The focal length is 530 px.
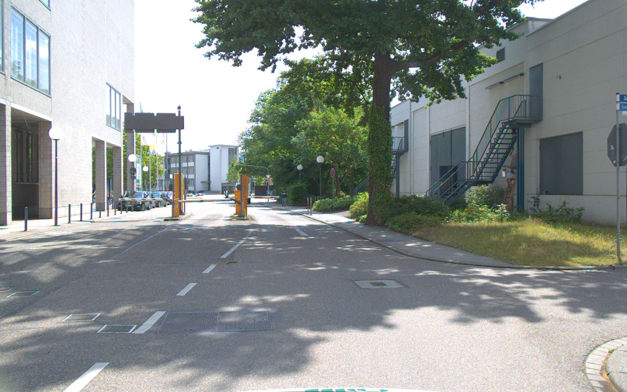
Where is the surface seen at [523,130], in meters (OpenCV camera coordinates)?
(8.75, -2.52, 22.56)

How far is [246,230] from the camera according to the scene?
1876 centimetres

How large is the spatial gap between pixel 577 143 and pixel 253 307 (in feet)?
57.2

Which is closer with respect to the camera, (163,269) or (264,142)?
(163,269)

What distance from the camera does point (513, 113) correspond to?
81.8 ft

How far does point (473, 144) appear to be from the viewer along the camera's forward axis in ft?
95.5

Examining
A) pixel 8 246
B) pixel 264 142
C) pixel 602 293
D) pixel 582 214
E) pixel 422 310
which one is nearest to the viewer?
pixel 422 310

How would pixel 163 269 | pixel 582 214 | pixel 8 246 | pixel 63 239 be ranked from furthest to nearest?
pixel 582 214 → pixel 63 239 → pixel 8 246 → pixel 163 269

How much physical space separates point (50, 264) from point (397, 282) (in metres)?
7.03

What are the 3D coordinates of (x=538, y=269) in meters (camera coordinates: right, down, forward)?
(4.25, 1.40, 10.18)

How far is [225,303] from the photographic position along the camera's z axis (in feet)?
23.1

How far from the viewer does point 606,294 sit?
7765 millimetres

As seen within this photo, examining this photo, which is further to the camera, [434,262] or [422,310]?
[434,262]

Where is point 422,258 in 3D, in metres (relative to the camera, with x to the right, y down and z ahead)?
(2.30, 1.39, 11.65)

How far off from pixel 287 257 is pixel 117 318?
5.55 metres

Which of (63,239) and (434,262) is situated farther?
(63,239)

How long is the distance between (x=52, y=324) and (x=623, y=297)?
7510mm

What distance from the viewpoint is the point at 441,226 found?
57.8 feet

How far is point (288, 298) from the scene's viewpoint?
7372mm

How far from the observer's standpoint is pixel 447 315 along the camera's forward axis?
646 centimetres

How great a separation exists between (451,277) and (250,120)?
65831 millimetres

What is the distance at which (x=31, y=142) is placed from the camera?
106 feet

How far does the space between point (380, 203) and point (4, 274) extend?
45.8 feet
